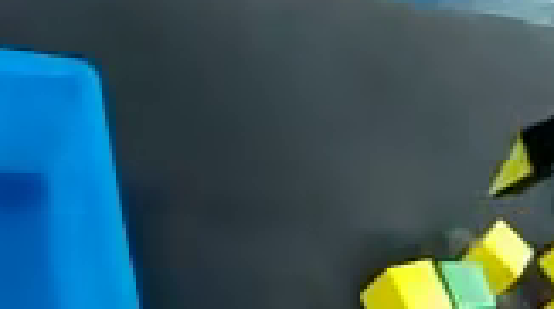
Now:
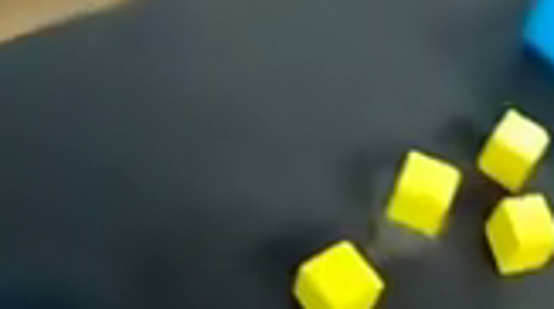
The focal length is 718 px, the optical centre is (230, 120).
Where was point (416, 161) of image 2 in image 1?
[501, 228]
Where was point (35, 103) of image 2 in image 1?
[167, 26]
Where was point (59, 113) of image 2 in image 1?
[187, 45]
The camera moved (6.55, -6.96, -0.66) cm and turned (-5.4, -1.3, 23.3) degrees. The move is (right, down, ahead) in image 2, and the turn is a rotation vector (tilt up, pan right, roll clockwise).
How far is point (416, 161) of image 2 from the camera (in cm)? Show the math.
In image 1: (501, 228)
Lens distortion: too large to triangulate
Estimated depth ≈ 39.8 cm
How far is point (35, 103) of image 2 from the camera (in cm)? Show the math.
In image 1: (167, 26)
Lens distortion: small
Without the rotation = (167, 26) rotated by (5.4, 1.3, -23.3) degrees = (136, -12)
Shift in y = -12 - 103 = -115 px
Pixels from centre = -12 - 120 = -132 px
Depth = (focal length * move down - pixels from centre * move ahead) / shift = (718 * (-6.96) - (-132) * (-0.66)) / (-115) = (-4997.28 - 87.12) / (-115) = -5084.4 / (-115) = 44.2 cm
